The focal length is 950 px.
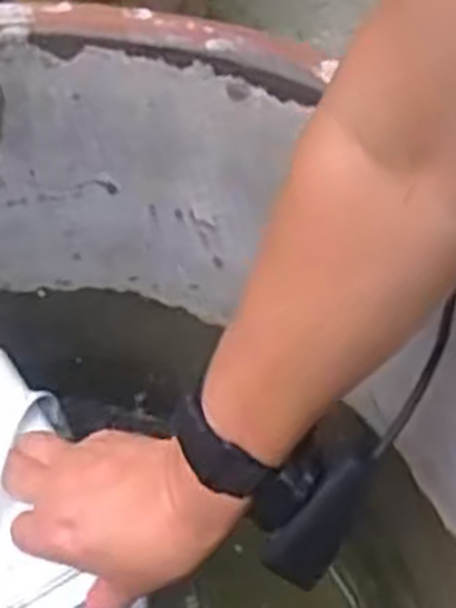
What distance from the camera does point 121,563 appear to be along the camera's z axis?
20.35 inches

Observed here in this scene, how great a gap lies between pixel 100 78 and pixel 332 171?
28.9cm

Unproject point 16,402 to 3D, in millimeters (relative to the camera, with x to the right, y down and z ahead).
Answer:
(-139, 62, 655)

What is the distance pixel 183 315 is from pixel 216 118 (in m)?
0.199

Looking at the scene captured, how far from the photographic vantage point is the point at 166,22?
1.920ft

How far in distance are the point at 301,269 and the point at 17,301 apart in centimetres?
40.3

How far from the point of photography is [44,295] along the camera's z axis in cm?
75.5

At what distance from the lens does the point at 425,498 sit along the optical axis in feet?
2.234

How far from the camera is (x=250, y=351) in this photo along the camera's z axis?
1.442 ft

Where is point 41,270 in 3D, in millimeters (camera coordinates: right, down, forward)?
(-143, -27, 740)

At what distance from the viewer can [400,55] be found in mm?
312

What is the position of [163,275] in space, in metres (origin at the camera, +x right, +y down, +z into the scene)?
(-0.049, -0.023, 0.739)

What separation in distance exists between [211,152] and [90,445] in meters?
0.204

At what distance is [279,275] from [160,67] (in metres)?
0.234

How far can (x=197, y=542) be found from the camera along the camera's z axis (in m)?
0.507

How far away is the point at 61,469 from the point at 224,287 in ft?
0.720

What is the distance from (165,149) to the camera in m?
0.642

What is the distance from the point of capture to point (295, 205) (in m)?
0.389
